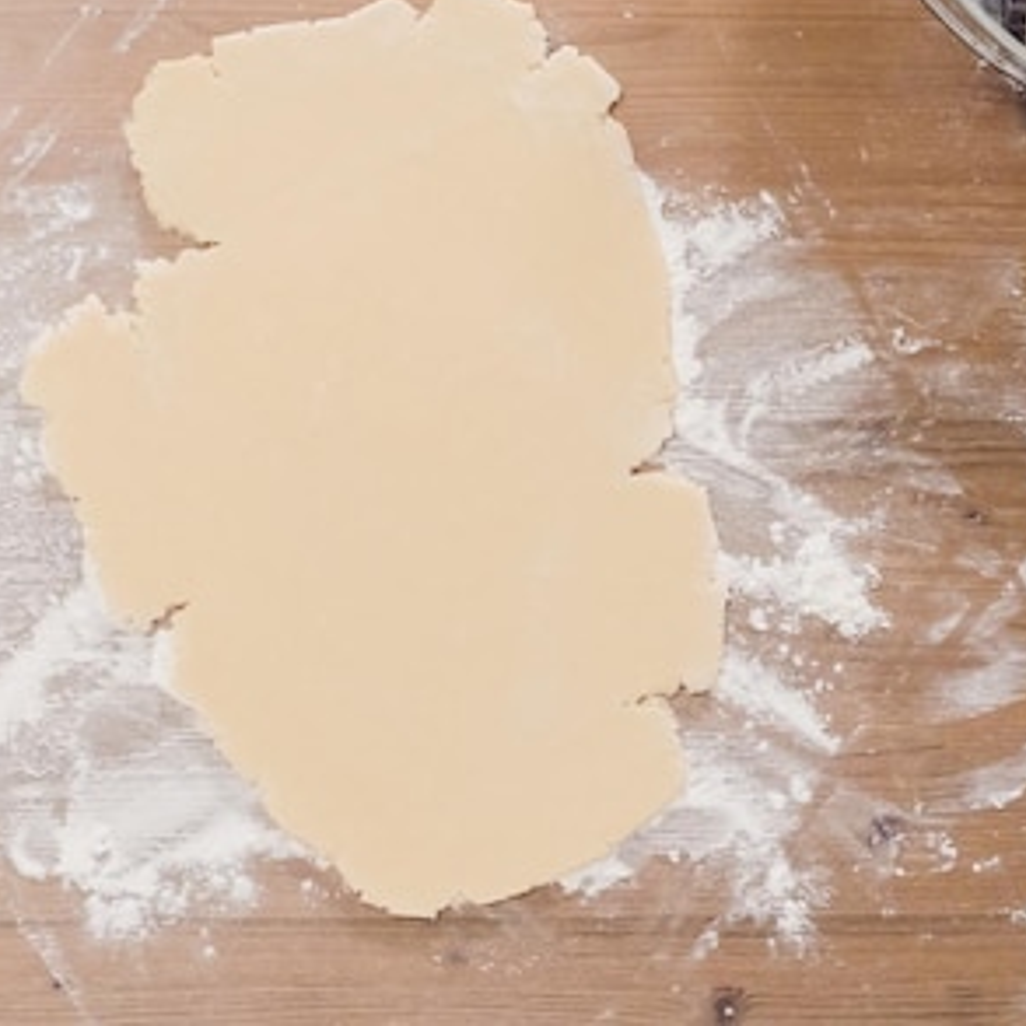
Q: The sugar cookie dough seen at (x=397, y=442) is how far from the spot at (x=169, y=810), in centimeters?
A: 15.6 cm
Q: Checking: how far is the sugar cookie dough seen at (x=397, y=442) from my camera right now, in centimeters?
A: 108.8 cm
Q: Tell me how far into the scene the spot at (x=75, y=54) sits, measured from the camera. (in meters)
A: 1.101 m
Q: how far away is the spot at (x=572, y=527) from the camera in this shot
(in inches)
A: 42.9 in
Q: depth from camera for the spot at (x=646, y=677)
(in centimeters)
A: 109.0 cm
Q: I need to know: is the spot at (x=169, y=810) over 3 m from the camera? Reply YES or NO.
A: NO
